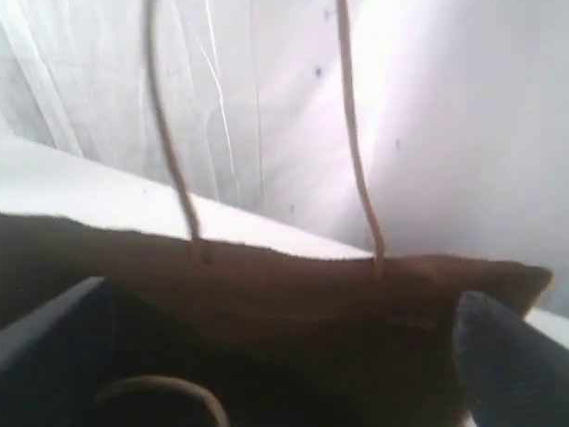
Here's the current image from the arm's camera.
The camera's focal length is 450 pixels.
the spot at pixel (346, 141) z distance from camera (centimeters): 55.4
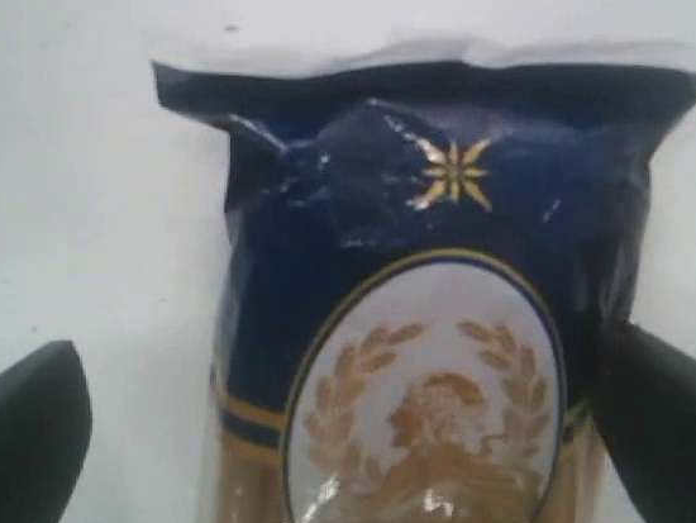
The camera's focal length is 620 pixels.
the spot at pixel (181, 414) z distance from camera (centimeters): 13.9
